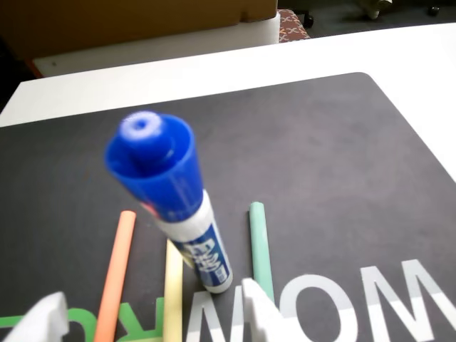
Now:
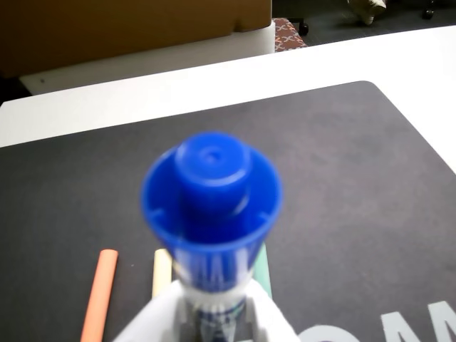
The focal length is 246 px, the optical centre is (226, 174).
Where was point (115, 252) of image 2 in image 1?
[134, 214]
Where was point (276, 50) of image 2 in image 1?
[280, 41]
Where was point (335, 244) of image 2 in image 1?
[324, 211]
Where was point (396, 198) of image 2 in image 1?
[380, 175]
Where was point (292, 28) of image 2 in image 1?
[297, 20]
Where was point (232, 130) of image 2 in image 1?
[237, 113]
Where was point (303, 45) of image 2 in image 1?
[307, 37]
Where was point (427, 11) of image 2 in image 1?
[432, 8]
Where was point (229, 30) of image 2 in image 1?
[235, 20]
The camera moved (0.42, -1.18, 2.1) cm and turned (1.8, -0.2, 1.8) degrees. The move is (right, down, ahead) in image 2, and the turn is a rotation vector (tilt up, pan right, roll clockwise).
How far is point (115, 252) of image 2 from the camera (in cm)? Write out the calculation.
In image 1: (134, 214)
Lens distortion: small
With the camera's turn undone = (134, 214) rotated by (-1.8, 0.2, -1.8) degrees = (136, 225)
Shift in y = 225 - 252 = -27 px
Pixels from centre = 225 - 174 = 51 px
Depth = (focal length * move down - pixels from centre * move ahead) / shift = (246 * (-1.18) - 51 * 2.1) / (-27) = (-290.28 - 107.1) / (-27) = -397.38 / (-27) = 14.7 cm
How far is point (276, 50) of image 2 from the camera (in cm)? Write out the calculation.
In image 1: (280, 41)
Lens distortion: small
With the camera's turn undone = (280, 41) rotated by (-1.8, 0.2, -1.8) degrees = (276, 49)
Shift in y = 49 - 50 = -1 px, too small to triangulate
Depth: about 54.3 cm
